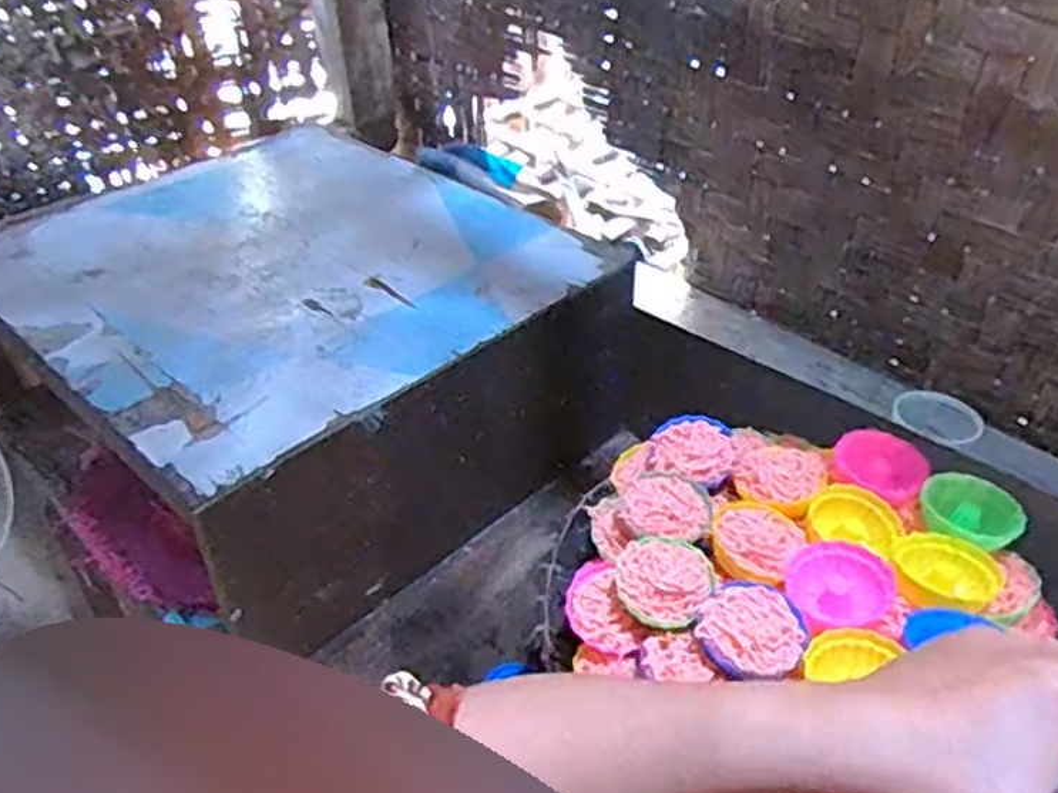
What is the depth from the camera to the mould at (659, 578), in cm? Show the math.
Edge pixels: (614, 583), (717, 583)
Real size across the line of sight ~ 6.4 cm
Size in the image = 717 - 614 = 103 px
Focal length ~ 880 px
Depth = focal length * real size / size in the image = 880 * 6.4 / 103 = 54.7 cm
